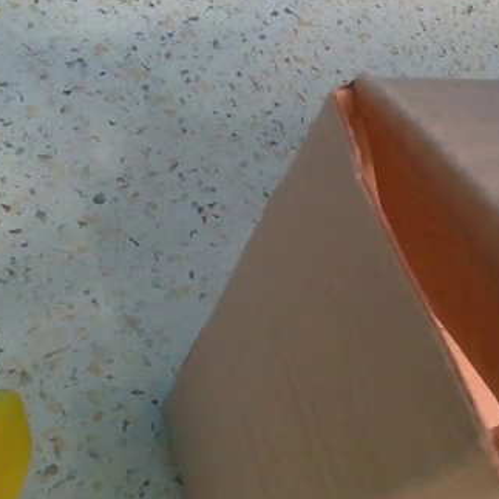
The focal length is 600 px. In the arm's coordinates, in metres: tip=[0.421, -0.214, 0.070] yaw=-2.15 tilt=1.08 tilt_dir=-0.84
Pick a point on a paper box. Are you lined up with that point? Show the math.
Paper box: pixel (451, 405)
Spot straight below the gripper: (283, 424)
Offset right in the picture ~ -0.002 m
Offset up in the picture ~ -0.006 m (measured in the arm's xy plane; from this camera angle, the point appears above the landing spot)
Picture right, in the arm's axes = (cos(yaw), sin(yaw)) = (cos(-2.15), sin(-2.15)) = (-0.547, -0.837)
Picture up, in the arm's axes = (-sin(yaw), cos(yaw)) = (0.837, -0.547)
Move = offset right * picture right + offset up * picture up = -0.002 * (-0.547, -0.837) + (-0.006) * (0.837, -0.547) = (-0.004, 0.005) m
Goal = tip + move = (0.421, -0.214) + (-0.004, 0.005) = (0.417, -0.209) m
Distance to move = sqrt((-0.004)**2 + 0.005**2) = 0.006 m
Lined up (within 0.02 m)? 0.006 < 0.02, so yes
